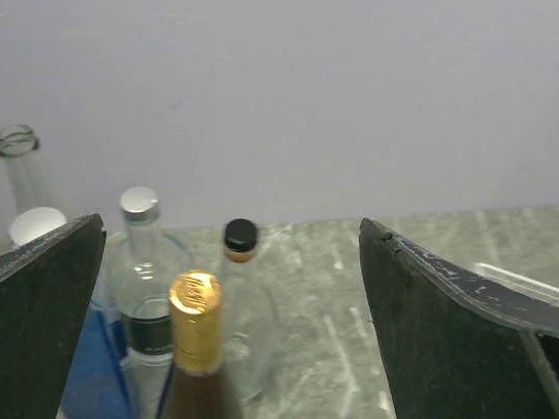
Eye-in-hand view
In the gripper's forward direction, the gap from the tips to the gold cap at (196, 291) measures 0.019 metres.
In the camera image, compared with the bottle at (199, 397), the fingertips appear higher.
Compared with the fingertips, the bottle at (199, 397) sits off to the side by 0.025 metres to the left.
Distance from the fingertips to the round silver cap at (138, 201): 0.256 metres.
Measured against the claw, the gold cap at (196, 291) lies left.
